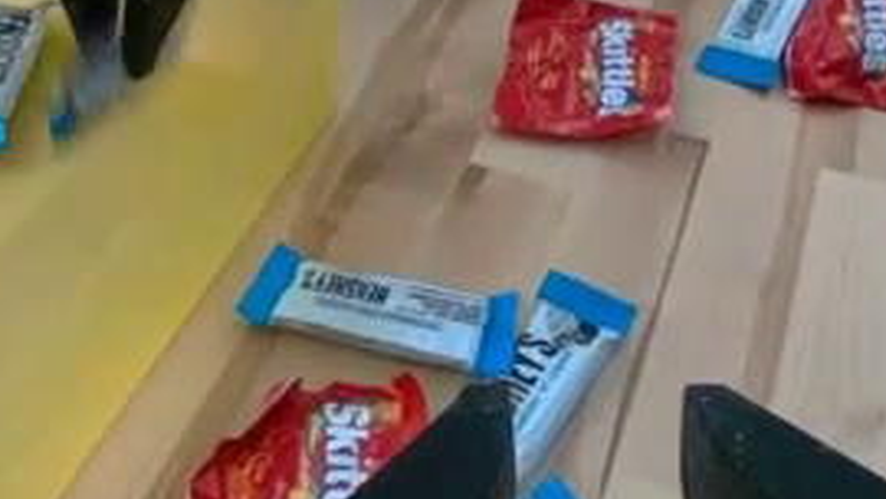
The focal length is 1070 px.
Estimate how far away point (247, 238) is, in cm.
39.0
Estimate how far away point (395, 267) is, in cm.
38.2
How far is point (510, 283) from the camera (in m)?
0.38
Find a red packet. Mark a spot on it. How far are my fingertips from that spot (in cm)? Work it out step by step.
Where the fingertips would meet: pixel (603, 428), depth ≈ 11.0 cm
Red packet: pixel (585, 83), depth ≈ 44.1 cm
Ahead = object depth - fingertip depth = 44.1 - 11.0 = 33.1 cm
Right of the fingertips ≈ 2.3 cm
Down from the fingertips ≈ -8.5 cm
Straight-line distance = √(ahead² + right² + down²) = √(33.1² + 2.3² + (-8.5)²) = 34.3 cm
